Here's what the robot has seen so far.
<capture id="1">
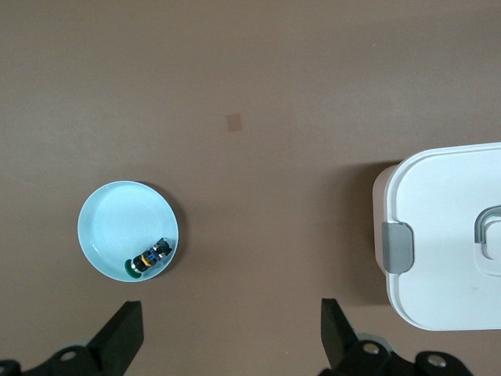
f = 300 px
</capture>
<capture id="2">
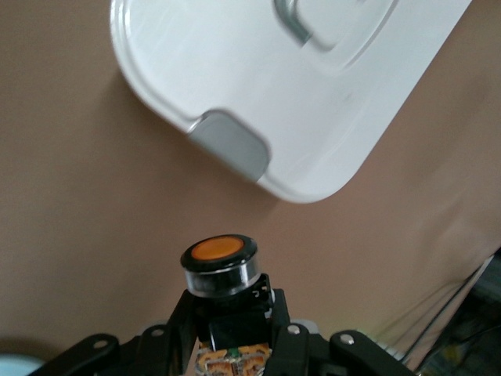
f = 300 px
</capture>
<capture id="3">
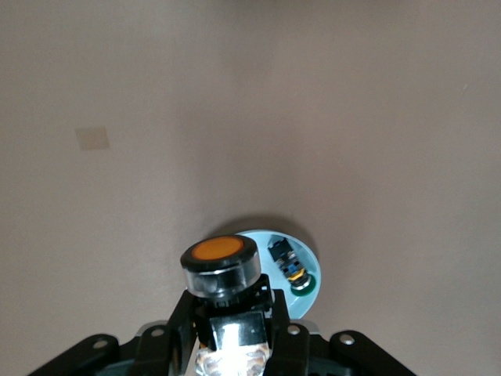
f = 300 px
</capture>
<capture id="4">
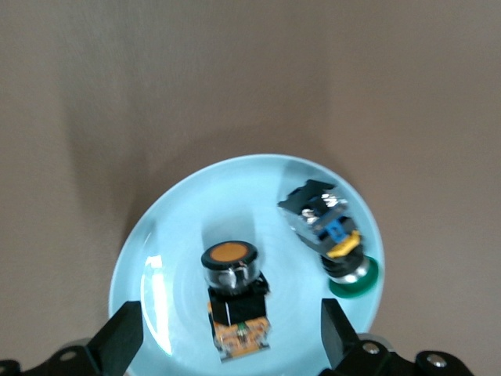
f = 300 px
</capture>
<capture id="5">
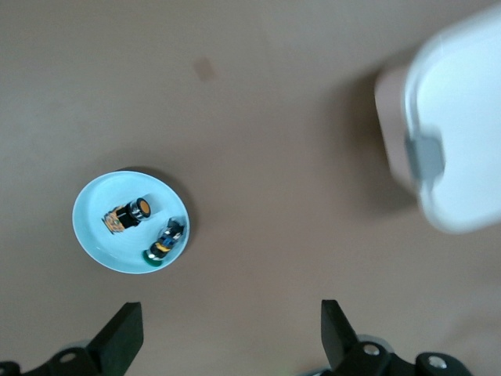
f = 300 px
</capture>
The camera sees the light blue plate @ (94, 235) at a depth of 51.6 cm.
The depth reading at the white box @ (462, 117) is 33.8 cm.
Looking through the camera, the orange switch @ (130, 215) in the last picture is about 47.7 cm away.
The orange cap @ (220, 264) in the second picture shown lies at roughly 12.9 cm from the camera.
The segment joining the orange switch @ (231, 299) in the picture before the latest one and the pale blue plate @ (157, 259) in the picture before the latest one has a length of 5.4 cm.
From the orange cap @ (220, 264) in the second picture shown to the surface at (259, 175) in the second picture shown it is 12.6 cm.
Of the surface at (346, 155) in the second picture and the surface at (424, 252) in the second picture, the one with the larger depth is the surface at (424, 252) in the second picture.
